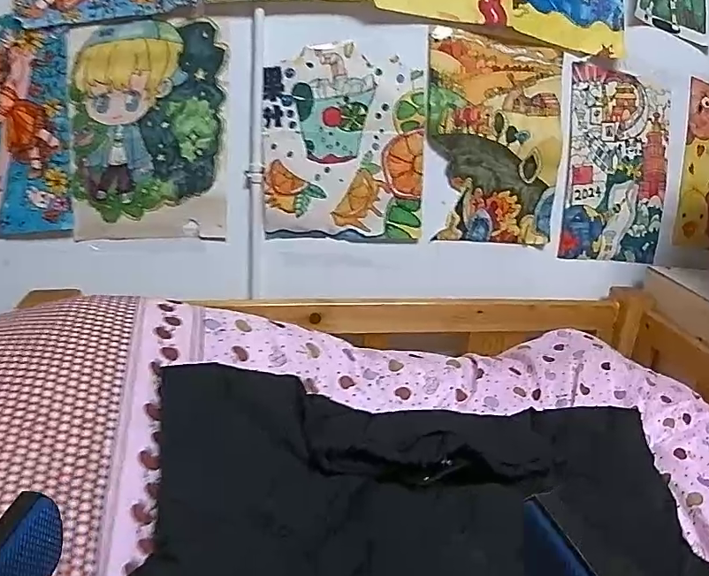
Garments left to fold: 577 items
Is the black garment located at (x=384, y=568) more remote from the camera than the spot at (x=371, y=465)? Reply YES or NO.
NO
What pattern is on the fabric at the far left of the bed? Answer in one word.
Checked
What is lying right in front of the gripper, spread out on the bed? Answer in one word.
Clothing
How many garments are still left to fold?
There are 577 items left to fold.
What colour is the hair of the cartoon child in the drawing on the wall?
Yellow blond
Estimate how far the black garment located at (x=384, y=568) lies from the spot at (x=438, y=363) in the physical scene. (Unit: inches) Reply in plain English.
From the spot at (x=438, y=363) to the black garment located at (x=384, y=568) it is 15.2 in.
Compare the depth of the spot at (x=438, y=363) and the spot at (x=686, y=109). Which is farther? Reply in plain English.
Ranking the spot at (x=438, y=363) and the spot at (x=686, y=109) by depth, the farther comes out as the spot at (x=686, y=109).
